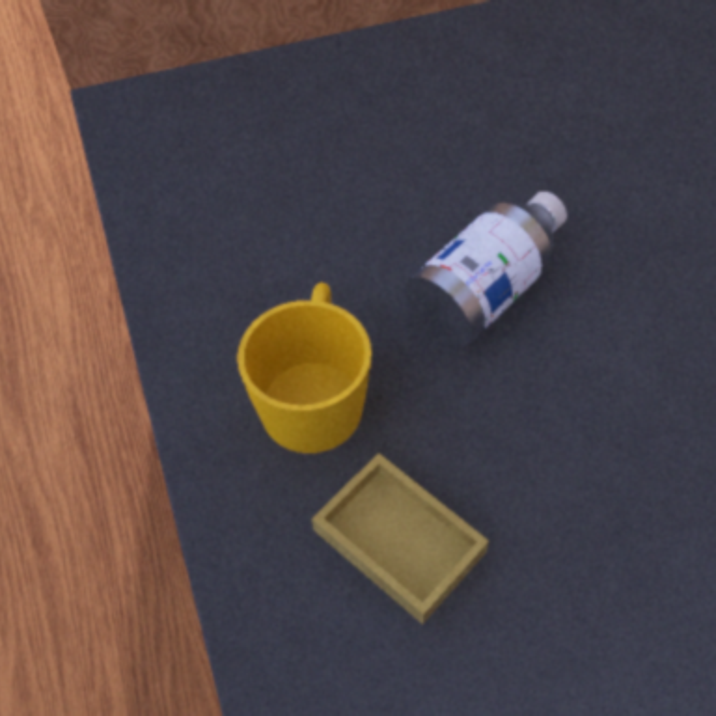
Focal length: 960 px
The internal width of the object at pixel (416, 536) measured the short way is 0.053 m.
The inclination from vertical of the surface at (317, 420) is 5°.
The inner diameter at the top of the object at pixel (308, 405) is 0.078 m.
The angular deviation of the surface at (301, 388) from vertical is 90°.
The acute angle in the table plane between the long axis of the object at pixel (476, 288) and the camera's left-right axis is 47°.
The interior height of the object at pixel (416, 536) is 0.013 m.
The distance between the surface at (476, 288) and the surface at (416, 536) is 0.175 m.
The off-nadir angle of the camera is 34°.
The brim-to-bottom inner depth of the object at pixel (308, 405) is 0.061 m.
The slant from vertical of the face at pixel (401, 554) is 90°.
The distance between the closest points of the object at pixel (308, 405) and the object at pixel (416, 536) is 0.028 m.
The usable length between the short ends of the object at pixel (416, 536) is 0.084 m.
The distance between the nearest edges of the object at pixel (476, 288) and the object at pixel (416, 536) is 0.107 m.
